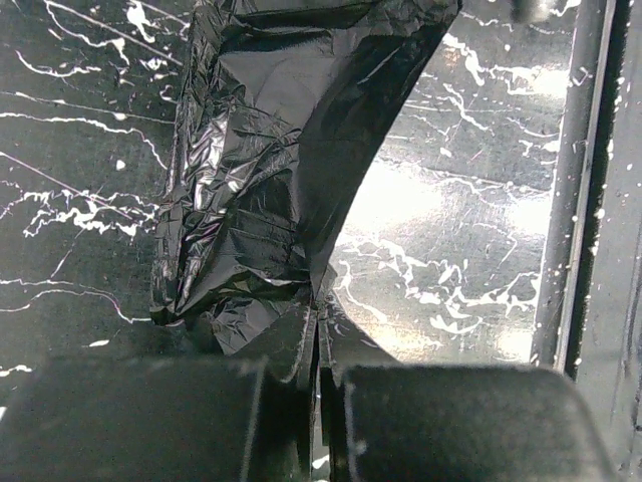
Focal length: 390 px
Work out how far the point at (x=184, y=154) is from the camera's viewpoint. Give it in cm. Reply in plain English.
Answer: The camera is 15.0 centimeters from the point at (x=184, y=154).
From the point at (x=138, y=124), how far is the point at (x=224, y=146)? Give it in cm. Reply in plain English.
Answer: That's roughly 9.9 centimeters.
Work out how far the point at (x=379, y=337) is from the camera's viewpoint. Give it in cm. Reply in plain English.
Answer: Approximately 9.2 centimeters.
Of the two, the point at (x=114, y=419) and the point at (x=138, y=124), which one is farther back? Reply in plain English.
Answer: the point at (x=138, y=124)
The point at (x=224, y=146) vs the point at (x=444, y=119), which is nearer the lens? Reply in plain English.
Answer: Pretty sure it's the point at (x=224, y=146).
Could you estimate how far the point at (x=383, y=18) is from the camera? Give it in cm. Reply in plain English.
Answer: 15.1 centimeters or so.
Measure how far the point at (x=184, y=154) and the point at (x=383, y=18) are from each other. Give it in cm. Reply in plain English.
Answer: Around 9.4 centimeters, point to point.
